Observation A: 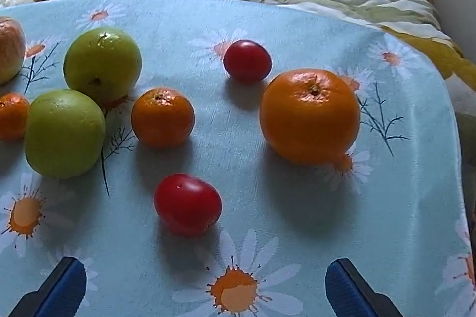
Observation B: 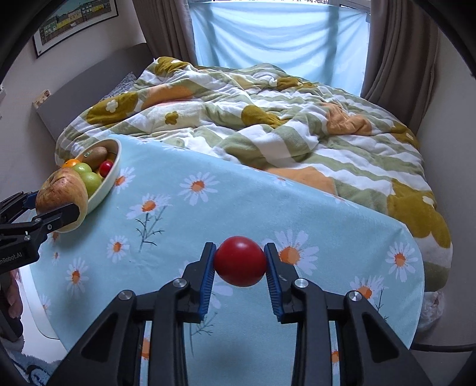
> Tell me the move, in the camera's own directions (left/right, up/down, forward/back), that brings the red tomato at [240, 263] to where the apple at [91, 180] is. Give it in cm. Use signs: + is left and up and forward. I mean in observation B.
[22.7, 6.9, 11.3]
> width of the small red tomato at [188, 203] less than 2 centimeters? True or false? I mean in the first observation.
false
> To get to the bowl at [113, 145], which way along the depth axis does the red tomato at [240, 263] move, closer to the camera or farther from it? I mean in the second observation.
farther
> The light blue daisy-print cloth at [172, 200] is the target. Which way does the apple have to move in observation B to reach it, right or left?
right
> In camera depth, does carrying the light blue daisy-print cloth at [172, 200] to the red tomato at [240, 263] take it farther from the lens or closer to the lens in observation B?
closer
